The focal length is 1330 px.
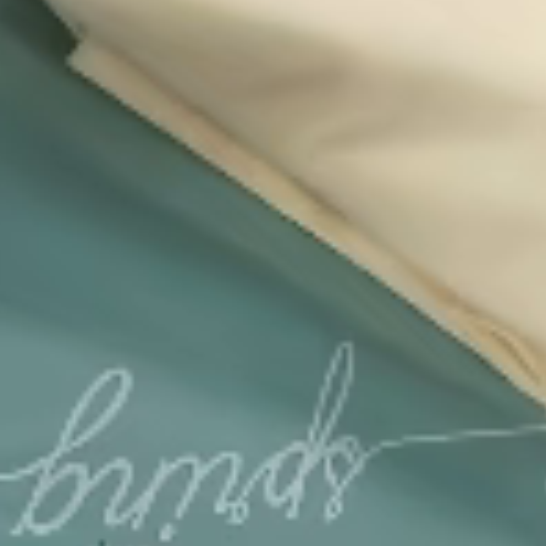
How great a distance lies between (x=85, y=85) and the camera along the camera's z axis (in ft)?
0.970

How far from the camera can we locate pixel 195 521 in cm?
31.1

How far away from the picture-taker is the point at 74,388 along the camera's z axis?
29.3 cm

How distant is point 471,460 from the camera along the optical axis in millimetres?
361

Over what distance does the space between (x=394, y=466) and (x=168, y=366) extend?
0.073m

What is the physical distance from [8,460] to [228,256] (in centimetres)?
7.3

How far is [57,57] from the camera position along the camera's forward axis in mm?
292

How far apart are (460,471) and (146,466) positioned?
0.318ft

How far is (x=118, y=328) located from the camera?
0.983 ft

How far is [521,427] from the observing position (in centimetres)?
37.1

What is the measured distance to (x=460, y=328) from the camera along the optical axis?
34.8 cm

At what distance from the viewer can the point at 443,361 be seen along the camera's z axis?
0.355 meters

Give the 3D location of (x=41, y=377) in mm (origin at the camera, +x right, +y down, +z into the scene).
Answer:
(-51, 23, 289)

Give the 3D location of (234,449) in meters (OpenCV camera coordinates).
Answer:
(-0.009, 0.042, 0.318)

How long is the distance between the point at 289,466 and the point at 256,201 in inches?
2.58

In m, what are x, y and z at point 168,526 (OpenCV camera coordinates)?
(-0.024, 0.059, 0.307)

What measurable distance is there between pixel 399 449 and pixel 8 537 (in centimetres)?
11.1
